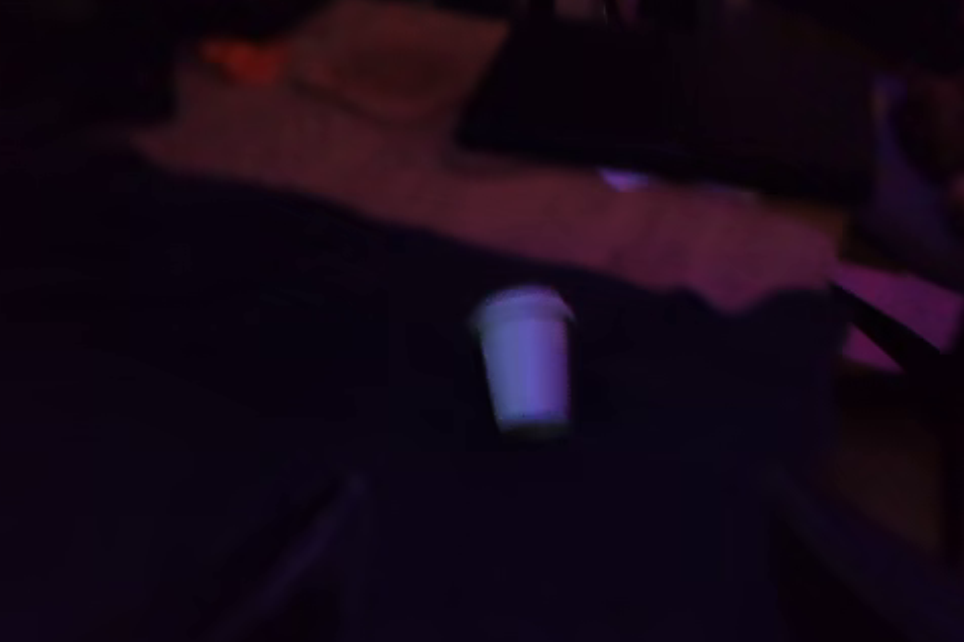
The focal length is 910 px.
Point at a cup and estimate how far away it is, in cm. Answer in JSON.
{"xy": [521, 321], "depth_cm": 30.1}
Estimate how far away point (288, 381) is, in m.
0.323
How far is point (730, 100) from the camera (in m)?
0.485
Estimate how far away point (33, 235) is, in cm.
38.4
